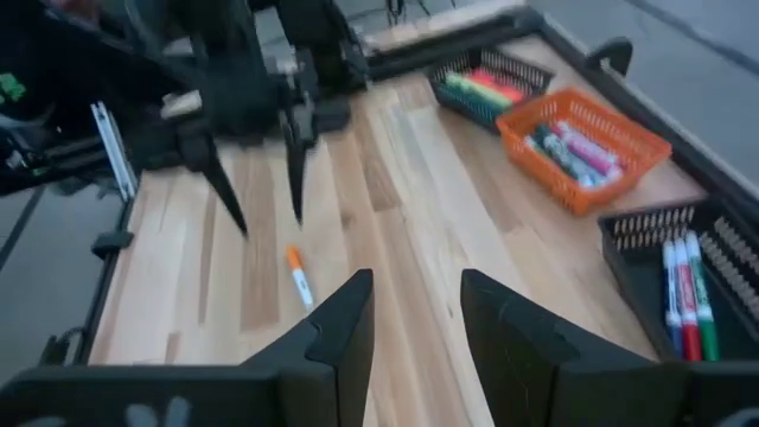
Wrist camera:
Operator: Tell me how to nudge the arm so it's aiming right at the marker @ 707,330. Answer in mm.
Robot: Jog 265 mm to the right and 148 mm down.
Operator: Figure out whether the orange basket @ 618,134 lies left or right of the hand.
Robot: Right, judging by the image.
Operator: By how much should the gripper move forward to bring its tips level with the marker @ 707,330? Answer in mm.
Robot: 172 mm ahead.
